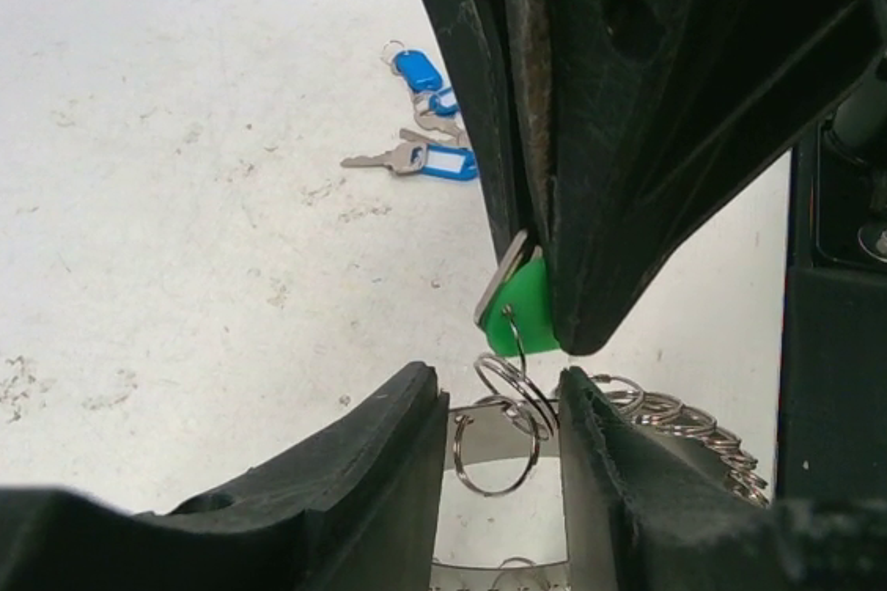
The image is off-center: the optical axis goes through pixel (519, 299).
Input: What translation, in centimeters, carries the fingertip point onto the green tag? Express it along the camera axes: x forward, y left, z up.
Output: (-2.4, -0.5, 1.8)
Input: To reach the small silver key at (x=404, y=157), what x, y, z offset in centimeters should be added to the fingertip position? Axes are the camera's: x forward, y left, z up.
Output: (26.0, 6.4, 10.2)
